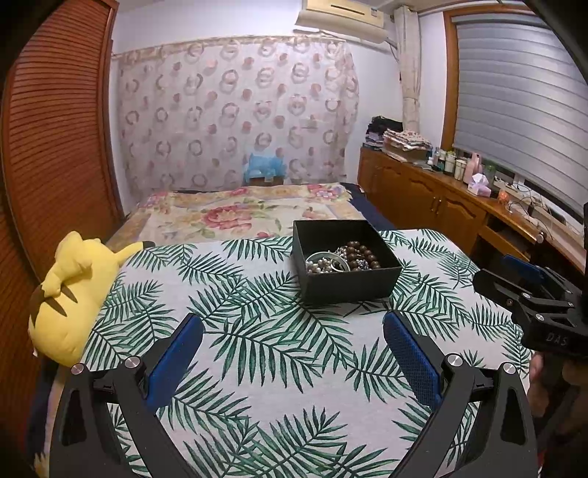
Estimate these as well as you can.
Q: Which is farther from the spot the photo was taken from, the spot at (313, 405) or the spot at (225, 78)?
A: the spot at (225, 78)
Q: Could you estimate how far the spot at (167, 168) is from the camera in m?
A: 1.79 meters
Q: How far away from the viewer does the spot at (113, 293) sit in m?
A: 0.27 meters
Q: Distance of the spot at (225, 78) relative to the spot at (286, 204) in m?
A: 1.37 meters
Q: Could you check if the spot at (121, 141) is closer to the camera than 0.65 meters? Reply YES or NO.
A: NO
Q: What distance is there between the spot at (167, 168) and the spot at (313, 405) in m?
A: 2.21 meters
